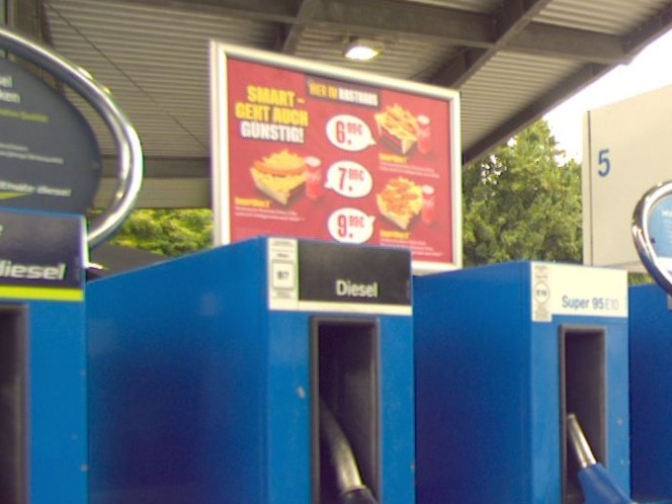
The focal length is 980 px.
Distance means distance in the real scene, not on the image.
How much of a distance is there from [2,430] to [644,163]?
1331 millimetres

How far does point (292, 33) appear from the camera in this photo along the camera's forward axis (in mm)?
1595

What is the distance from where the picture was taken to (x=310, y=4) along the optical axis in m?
1.57

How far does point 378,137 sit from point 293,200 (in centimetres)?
17

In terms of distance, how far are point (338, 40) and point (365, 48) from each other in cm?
4

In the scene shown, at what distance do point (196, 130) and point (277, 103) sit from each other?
0.51 meters

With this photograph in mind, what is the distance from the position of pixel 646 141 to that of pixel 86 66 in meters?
1.28

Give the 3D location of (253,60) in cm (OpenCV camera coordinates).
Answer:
(-11, -28, 160)

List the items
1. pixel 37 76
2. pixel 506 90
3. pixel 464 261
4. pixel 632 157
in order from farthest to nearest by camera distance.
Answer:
pixel 632 157
pixel 464 261
pixel 506 90
pixel 37 76

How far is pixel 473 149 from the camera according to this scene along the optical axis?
164cm

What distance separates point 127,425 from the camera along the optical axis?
2.29m

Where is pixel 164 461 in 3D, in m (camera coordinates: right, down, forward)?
(-0.40, 0.49, 2.46)

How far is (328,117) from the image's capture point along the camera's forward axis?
148cm

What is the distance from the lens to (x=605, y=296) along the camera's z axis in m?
1.75

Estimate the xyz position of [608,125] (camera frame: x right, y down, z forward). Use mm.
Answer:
(601, -275, 2148)

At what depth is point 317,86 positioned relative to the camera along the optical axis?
1.63 meters

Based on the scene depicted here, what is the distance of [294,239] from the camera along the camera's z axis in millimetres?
1379

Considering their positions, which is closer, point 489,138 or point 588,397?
point 489,138

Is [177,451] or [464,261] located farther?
[177,451]

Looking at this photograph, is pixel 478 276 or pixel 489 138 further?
pixel 478 276

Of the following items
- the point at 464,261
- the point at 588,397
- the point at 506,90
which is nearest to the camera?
the point at 506,90

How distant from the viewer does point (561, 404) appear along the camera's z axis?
1.84 m

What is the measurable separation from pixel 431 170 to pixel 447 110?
102 mm
